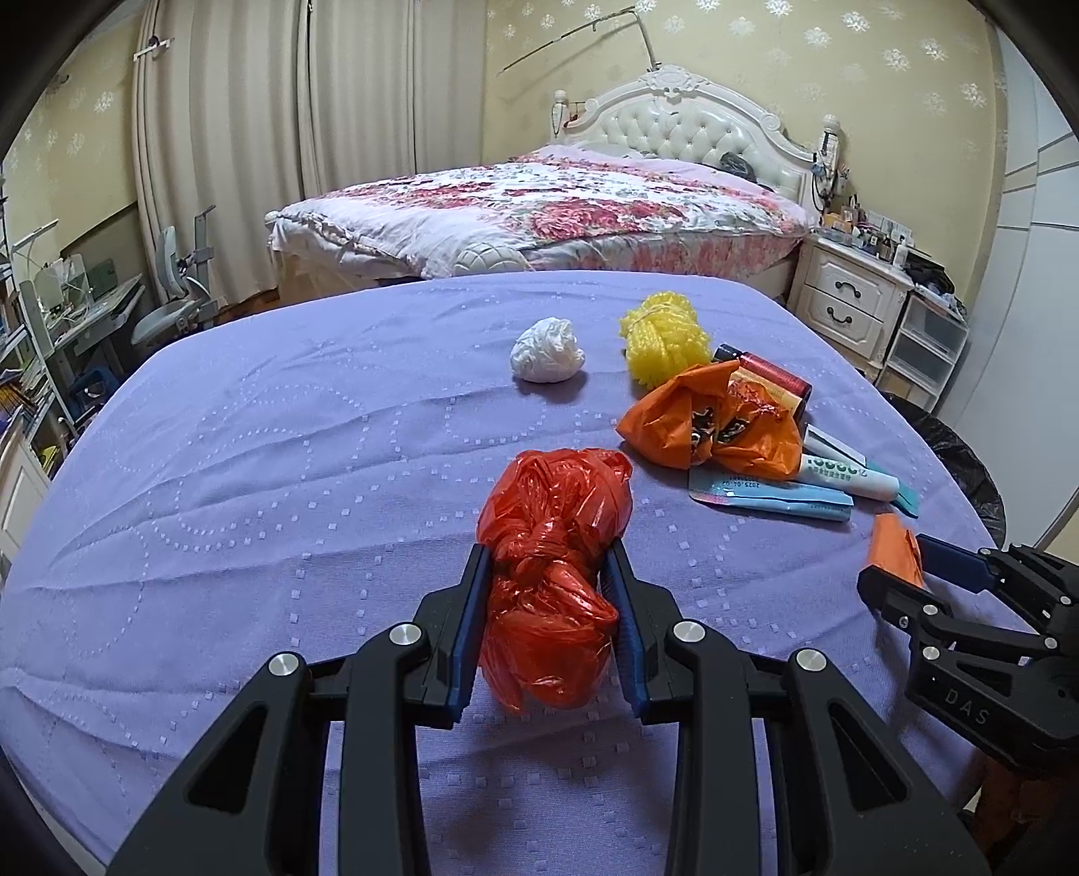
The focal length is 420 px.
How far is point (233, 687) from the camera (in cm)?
10.7
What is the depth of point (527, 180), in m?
1.17
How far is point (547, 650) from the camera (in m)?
0.09
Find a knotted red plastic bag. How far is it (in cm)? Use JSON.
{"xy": [556, 509], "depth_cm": 10.9}
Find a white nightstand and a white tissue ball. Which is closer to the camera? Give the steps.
White nightstand: at (848, 296), depth ~ 131.9 cm
White tissue ball: at (545, 354), depth ~ 23.3 cm
Compare the depths: 23.3 < 131.9
Closer to the camera: white tissue ball
